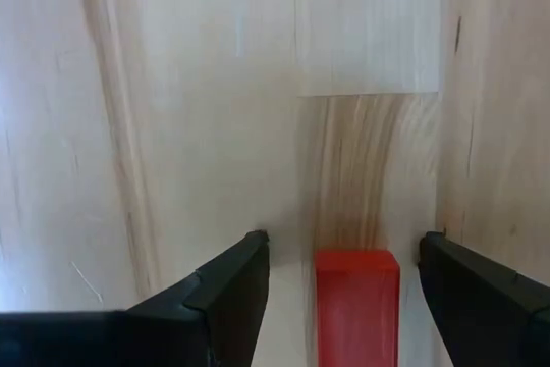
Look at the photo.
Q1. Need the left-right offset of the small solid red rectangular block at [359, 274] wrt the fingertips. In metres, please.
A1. Right 0.001 m

